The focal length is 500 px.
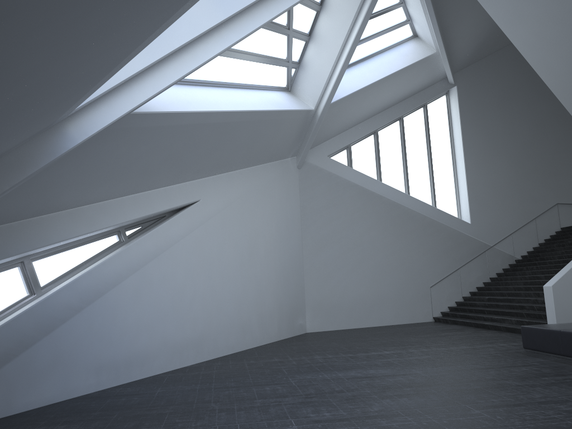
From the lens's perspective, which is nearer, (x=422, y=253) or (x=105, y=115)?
(x=105, y=115)

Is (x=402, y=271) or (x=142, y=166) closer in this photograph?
(x=142, y=166)

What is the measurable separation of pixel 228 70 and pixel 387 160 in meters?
9.48

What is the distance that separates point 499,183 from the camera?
2098 cm

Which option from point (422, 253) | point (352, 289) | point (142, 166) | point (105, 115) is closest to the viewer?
point (105, 115)

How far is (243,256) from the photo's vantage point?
1301 centimetres

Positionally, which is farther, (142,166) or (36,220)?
(142,166)

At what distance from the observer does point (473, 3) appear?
676 inches

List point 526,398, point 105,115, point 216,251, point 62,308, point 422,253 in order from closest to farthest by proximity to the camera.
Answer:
point 526,398 → point 105,115 → point 62,308 → point 216,251 → point 422,253

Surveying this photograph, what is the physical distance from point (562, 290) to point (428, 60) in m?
9.83

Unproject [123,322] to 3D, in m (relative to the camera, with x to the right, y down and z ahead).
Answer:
(-2.88, 1.90, 8.77)

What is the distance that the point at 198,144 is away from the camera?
1066 centimetres

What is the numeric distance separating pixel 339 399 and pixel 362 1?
10.3 meters

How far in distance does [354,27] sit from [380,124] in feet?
19.7

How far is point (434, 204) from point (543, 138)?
6.88 metres

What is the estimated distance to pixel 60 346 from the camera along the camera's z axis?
751 cm

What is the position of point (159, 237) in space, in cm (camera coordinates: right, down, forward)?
(-257, 46, 1005)

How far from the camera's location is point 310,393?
7.15m

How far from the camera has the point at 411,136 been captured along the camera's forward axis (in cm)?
2023

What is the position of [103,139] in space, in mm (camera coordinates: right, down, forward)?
(-2921, -1200, 7909)

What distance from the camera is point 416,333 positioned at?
48.1 ft

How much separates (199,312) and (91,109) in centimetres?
540

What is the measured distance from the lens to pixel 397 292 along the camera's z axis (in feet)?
59.4
